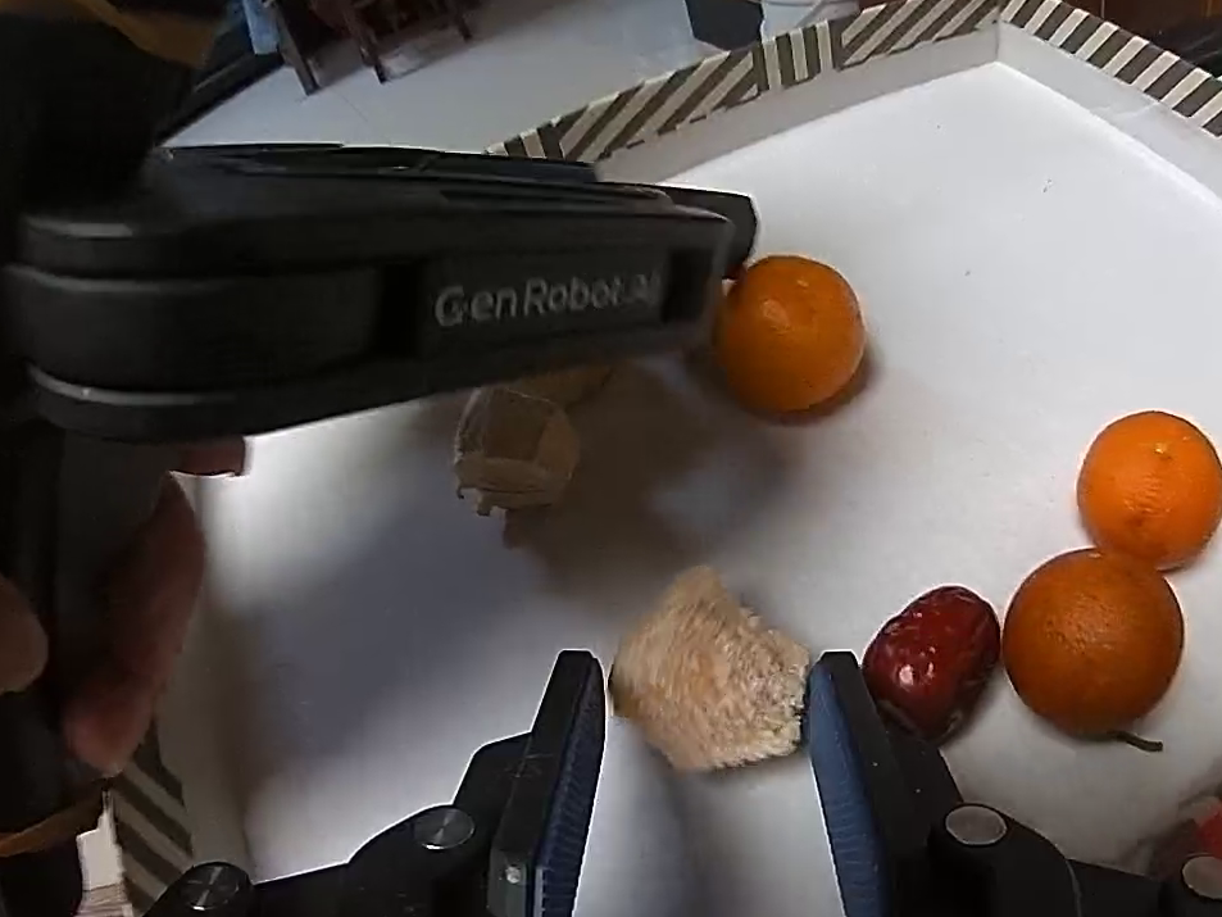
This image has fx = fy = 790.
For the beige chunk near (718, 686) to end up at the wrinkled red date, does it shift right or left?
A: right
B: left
A
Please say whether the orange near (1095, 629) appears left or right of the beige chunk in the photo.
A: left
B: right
B
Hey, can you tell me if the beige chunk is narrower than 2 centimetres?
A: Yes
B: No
B
